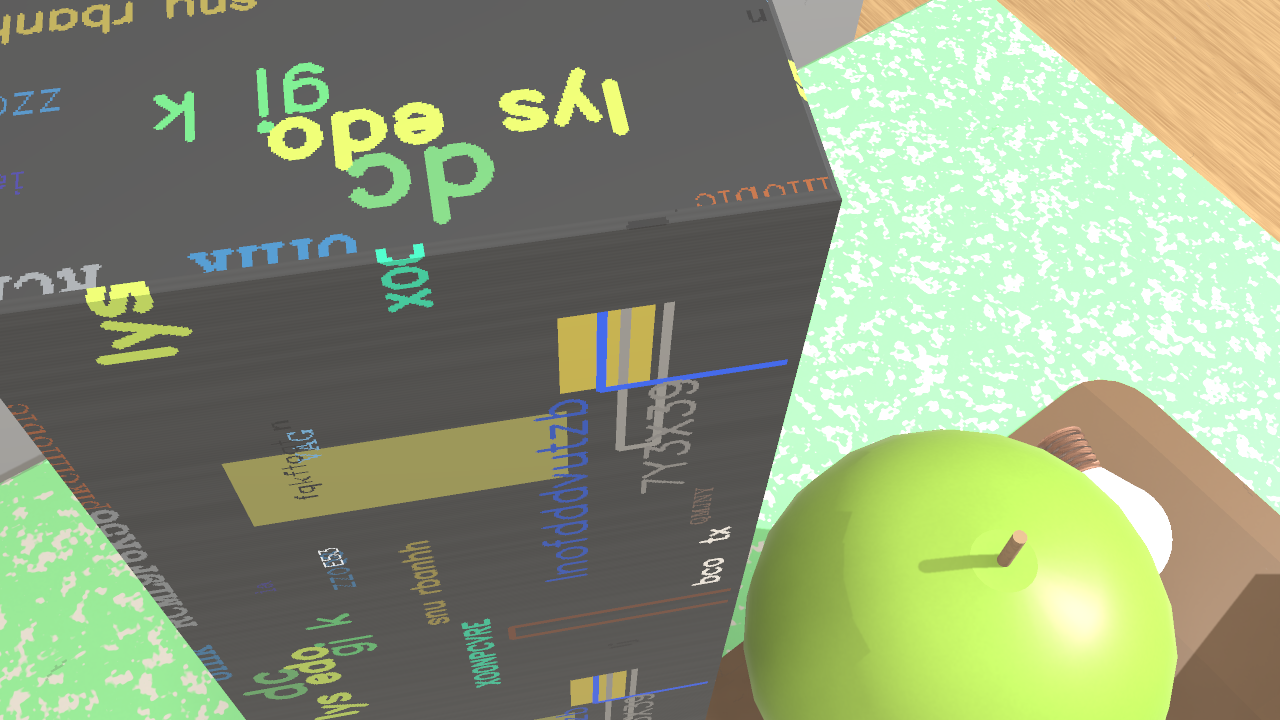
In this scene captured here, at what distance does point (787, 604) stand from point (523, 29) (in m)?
0.148

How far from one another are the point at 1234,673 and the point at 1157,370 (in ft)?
0.269

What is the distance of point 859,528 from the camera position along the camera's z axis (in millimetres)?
239

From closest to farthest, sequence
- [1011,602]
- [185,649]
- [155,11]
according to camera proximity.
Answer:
[155,11]
[1011,602]
[185,649]

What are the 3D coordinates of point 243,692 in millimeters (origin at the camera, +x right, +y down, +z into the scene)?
(-57, 47, 186)

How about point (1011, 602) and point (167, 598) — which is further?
point (1011, 602)

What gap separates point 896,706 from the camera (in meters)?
0.226

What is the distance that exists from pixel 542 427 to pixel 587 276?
2.7 centimetres

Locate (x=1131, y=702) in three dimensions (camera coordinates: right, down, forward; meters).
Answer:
(0.086, 0.060, 0.229)

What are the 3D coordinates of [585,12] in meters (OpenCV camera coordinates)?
(-0.005, -0.033, 0.123)

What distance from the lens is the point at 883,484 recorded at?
244 millimetres

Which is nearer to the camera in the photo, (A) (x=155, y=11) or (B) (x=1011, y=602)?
(A) (x=155, y=11)

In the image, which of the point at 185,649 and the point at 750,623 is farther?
the point at 185,649

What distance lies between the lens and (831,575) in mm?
237

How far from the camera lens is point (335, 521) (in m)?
0.146

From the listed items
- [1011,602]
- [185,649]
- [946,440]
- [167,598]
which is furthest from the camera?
[185,649]

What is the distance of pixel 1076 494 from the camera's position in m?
0.244

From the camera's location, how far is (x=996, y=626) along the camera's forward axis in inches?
8.84

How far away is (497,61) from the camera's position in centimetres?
12.0

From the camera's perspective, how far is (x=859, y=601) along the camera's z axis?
0.232 m

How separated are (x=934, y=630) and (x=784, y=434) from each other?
0.359 feet

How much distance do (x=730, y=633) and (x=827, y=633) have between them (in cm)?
7.1
